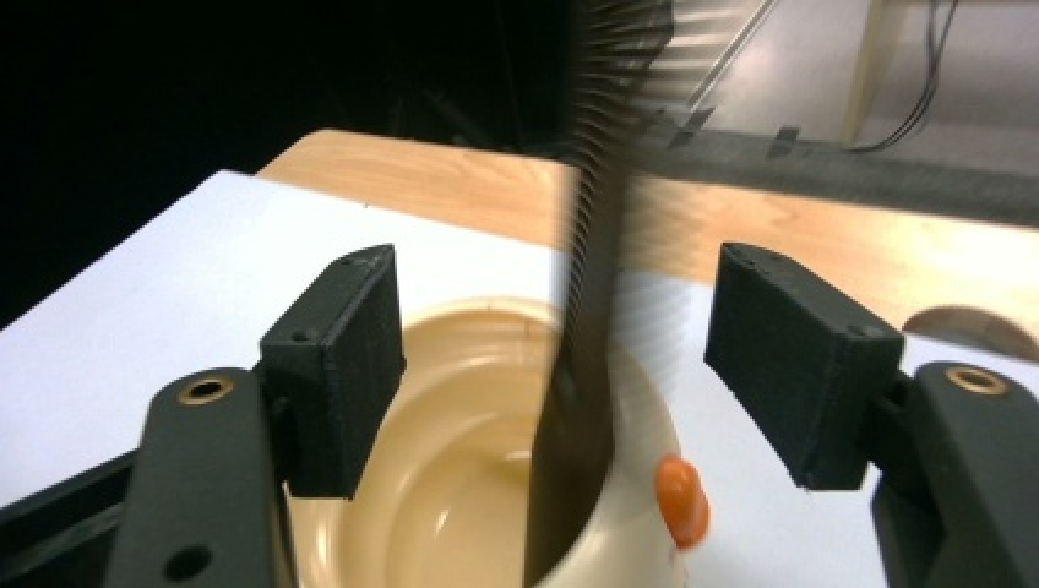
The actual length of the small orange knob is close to 2.0 cm.
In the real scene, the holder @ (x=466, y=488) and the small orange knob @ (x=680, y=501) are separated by 11.0 cm, point to point.
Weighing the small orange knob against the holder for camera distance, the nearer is the small orange knob.
